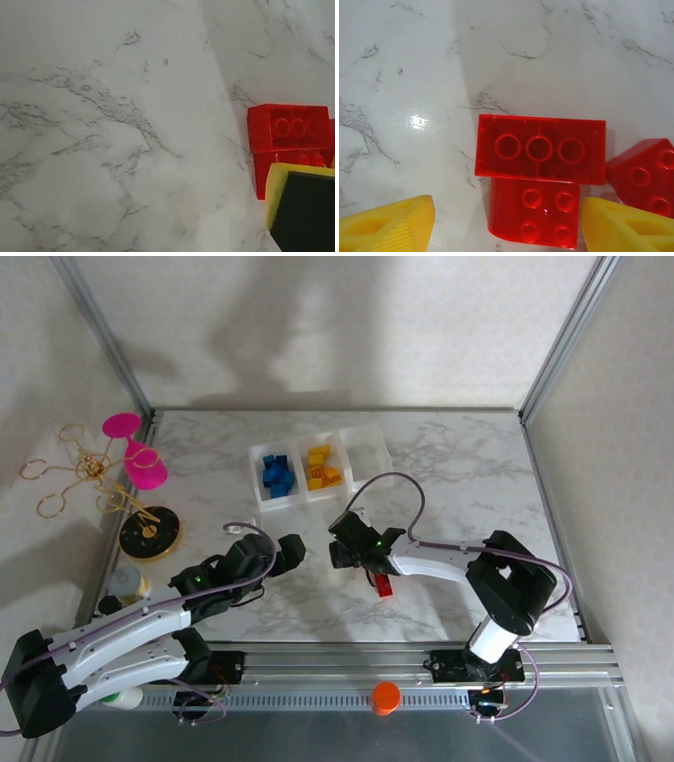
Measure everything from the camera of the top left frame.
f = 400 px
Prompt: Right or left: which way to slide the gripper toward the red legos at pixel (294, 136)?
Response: Pretty sure it's right.

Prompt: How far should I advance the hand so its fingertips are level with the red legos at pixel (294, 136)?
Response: Around 0.164 m forward.

